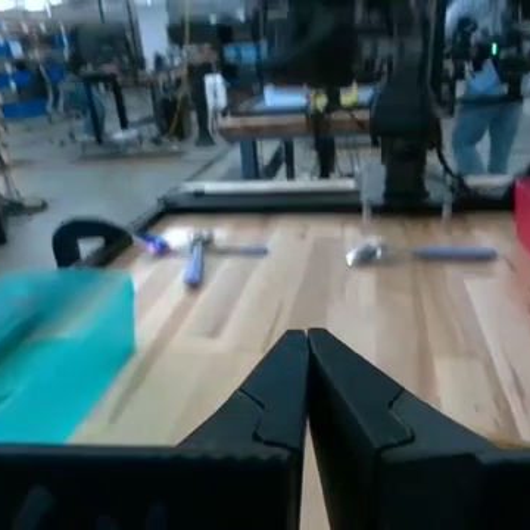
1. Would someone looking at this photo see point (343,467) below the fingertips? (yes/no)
Yes.
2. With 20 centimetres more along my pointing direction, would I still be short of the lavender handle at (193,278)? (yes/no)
Yes.
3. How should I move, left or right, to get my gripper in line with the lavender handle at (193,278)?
Left.
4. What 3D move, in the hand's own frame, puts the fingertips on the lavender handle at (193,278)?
9.2 centimetres left, then 13.4 centimetres down, then 39.4 centimetres forward.
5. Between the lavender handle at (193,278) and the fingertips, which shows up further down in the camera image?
The fingertips.
